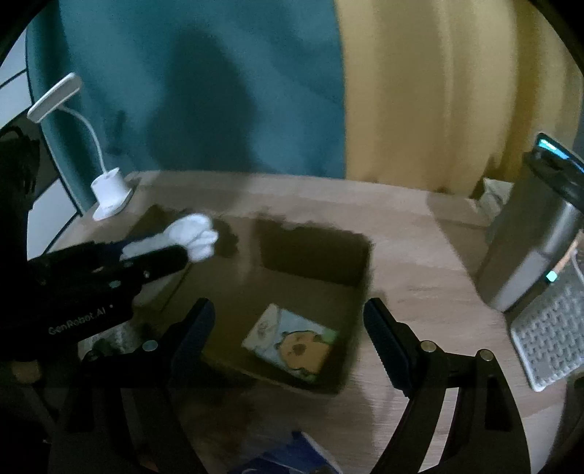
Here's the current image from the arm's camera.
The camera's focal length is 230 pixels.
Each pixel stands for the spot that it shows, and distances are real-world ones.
the spot at pixel column 115, row 229 to the spot at pixel column 244, row 52 straight line	38.3 cm
nearer to lens (the spot at pixel column 214, row 232 / the spot at pixel column 254, row 188)	the spot at pixel column 214, row 232
proximity winner the spot at pixel column 289, row 110 vs the spot at pixel column 231, row 193	the spot at pixel column 289, row 110
est. distance the spot at pixel column 214, row 232 to the spot at pixel column 254, row 188	22.2 cm
the spot at pixel column 358, row 192 camera range	33.8 cm
nearest pick (the spot at pixel column 115, row 229, the spot at pixel column 244, row 52)	the spot at pixel column 244, row 52
the spot at pixel column 289, row 110 distance from the spot at pixel column 358, row 192	16.6 cm
